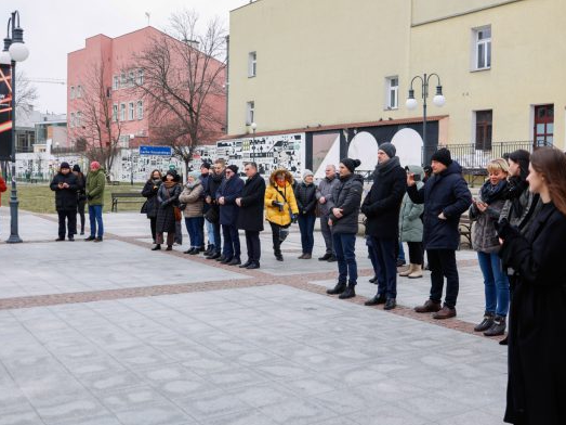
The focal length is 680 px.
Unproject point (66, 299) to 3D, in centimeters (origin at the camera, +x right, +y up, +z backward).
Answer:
(-285, -115, -911)

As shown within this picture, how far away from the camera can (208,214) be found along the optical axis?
13.5 m

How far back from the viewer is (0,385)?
542 cm

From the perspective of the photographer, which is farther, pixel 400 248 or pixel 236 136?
pixel 236 136

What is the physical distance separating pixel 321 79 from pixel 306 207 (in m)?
22.8

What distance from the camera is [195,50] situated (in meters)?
52.8

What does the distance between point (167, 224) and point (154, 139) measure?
4102 cm

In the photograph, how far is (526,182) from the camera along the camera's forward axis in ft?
19.7

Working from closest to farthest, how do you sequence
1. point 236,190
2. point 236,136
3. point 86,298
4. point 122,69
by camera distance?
1. point 86,298
2. point 236,190
3. point 236,136
4. point 122,69

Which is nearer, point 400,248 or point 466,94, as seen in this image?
point 400,248

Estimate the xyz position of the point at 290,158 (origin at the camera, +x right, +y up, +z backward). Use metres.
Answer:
(0.42, 2.94, -37.58)

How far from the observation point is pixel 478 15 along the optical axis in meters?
27.0

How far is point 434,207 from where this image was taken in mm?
7854

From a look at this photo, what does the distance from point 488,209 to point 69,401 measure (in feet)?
14.3

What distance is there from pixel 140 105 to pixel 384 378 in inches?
2457

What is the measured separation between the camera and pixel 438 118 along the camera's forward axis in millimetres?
28498

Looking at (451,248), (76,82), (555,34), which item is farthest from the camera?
(76,82)

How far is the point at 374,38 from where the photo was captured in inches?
1272

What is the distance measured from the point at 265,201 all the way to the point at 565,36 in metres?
15.9

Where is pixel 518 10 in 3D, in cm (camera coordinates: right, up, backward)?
(885, 757, -2535)

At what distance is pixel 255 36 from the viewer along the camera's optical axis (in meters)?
41.6

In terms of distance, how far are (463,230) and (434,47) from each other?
49.1 ft

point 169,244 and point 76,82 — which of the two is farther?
point 76,82
